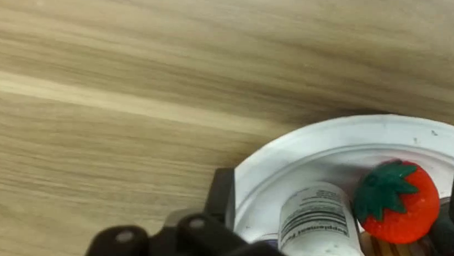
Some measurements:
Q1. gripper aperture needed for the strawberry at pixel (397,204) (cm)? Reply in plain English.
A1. The width across the strawberry at pixel (397,204) works out to 4.4 cm.

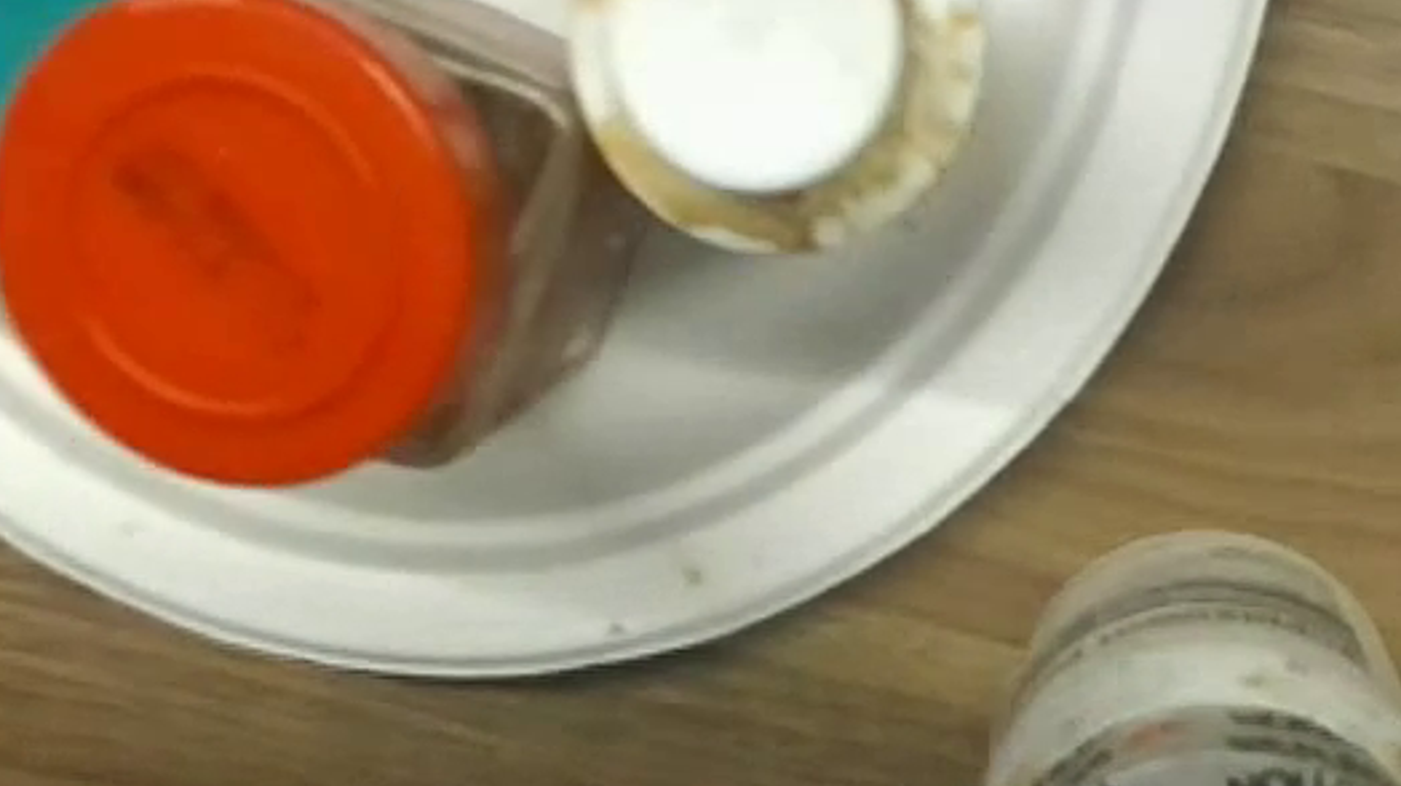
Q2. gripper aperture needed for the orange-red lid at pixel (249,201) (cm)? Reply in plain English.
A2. The width across the orange-red lid at pixel (249,201) works out to 4.3 cm.

